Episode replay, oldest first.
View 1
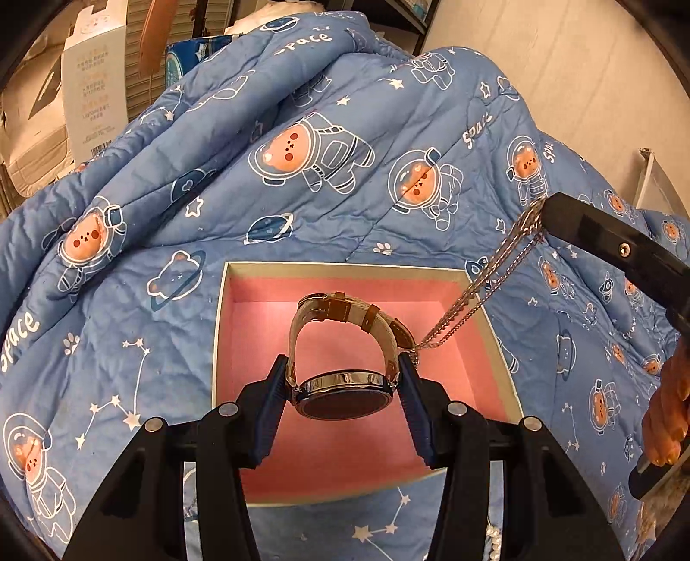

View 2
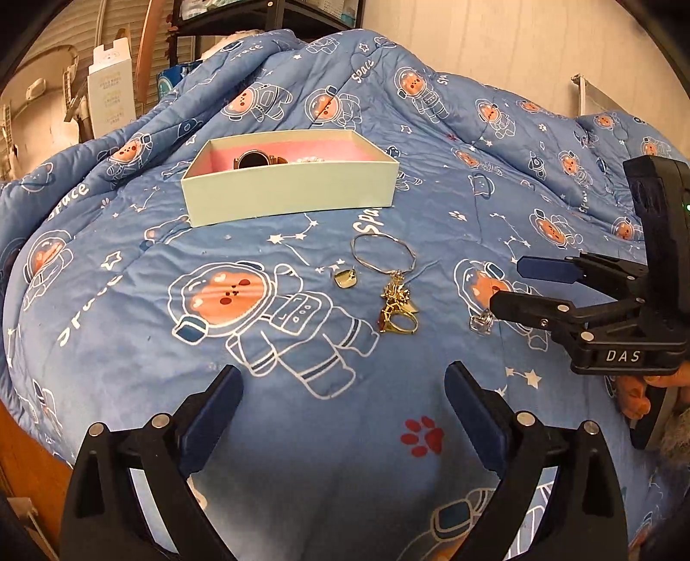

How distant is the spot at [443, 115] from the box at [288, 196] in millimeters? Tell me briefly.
Straight line: 430 millimeters.
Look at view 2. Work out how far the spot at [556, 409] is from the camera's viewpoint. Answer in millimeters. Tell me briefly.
Maybe 114 millimeters.
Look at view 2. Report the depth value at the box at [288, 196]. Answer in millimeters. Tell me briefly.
The box at [288, 196] sits about 219 millimeters away.
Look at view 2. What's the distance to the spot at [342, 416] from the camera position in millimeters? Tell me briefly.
Roughly 108 millimeters.
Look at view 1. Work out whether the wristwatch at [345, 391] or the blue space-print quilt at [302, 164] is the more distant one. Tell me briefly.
The blue space-print quilt is further.
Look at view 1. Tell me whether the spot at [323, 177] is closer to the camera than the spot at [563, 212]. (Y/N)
N
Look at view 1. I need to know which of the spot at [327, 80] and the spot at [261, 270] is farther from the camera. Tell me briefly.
I'd go with the spot at [327, 80].
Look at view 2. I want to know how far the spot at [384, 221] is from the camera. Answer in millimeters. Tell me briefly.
Roughly 239 millimeters.
